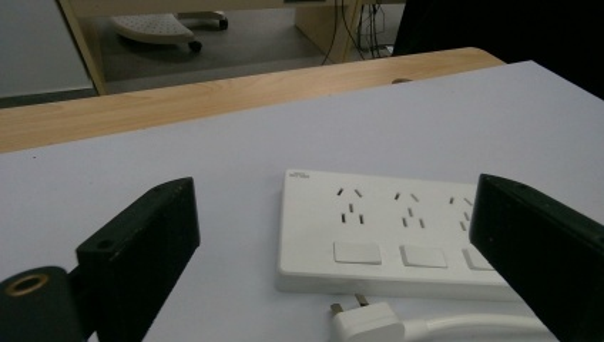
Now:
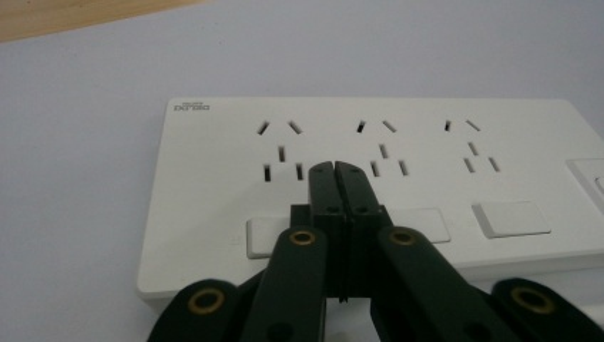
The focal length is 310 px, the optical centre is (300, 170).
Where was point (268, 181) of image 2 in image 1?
[344, 222]
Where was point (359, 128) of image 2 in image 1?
[396, 197]
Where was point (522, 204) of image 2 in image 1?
hidden
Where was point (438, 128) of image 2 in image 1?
[445, 202]
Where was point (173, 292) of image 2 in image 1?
[299, 273]
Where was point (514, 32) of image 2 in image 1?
[511, 134]
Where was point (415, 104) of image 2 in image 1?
[431, 185]
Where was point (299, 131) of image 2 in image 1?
[361, 196]
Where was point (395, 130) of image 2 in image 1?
[418, 200]
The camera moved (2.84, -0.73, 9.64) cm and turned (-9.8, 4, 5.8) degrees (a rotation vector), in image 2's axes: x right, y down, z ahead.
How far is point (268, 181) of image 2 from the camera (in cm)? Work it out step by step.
In image 1: (344, 222)
Lens distortion: small
Corrected for the turn = (344, 222) rotated by (9.8, -4, -5.8) degrees = (324, 165)
Disparity in x = 324 - 268 = 56 px
Pixels from centre = 324 - 300 = 24 px
Depth = (focal length * move right - pixels from centre * move ahead) / disparity = (310 * 2.84 - 24 * 9.64) / 56 = (880.4 - 231.36) / 56 = 649.04 / 56 = 11.6 cm
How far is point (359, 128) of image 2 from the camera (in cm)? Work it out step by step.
In image 1: (396, 197)
Lens distortion: small
Corrected for the turn = (396, 197) rotated by (9.8, -4, -5.8) degrees = (372, 135)
Disparity in x = 372 - 359 = 13 px
Pixels from centre = 372 - 300 = 72 px
Depth = (focal length * move right - pixels from centre * move ahead) / disparity = (310 * 2.84 - 72 * 9.64) / 13 = (880.4 - 694.08) / 13 = 186.32 / 13 = 14.3 cm
